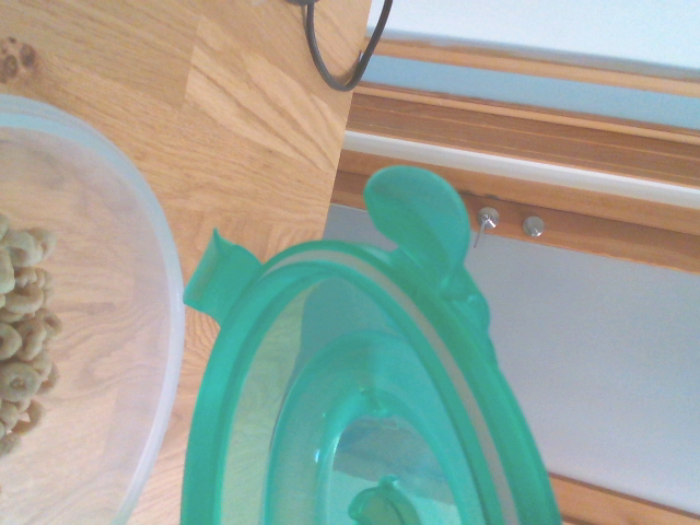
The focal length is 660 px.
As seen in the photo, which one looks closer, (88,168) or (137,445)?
(88,168)

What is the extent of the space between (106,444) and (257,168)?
0.188 m

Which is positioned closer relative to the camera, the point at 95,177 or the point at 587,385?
the point at 95,177

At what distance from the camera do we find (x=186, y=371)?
0.407 metres

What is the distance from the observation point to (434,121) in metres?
1.731

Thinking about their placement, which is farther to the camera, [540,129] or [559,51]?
[540,129]

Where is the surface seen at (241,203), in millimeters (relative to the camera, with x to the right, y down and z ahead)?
(-70, -34, 421)

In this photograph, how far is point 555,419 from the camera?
6.876 ft

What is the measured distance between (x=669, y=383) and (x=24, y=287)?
6.840 ft

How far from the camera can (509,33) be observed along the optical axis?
34.29 inches

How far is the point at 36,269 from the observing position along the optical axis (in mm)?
264

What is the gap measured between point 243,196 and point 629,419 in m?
1.929

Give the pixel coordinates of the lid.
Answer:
(361, 394)

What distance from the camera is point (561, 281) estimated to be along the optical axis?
6.780 ft

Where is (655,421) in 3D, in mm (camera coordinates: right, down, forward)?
(914, 497, 2017)

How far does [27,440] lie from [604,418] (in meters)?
2.032

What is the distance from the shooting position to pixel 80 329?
1.000 ft

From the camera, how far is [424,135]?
1739 mm

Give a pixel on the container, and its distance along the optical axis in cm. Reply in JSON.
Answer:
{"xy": [98, 328], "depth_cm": 31.7}
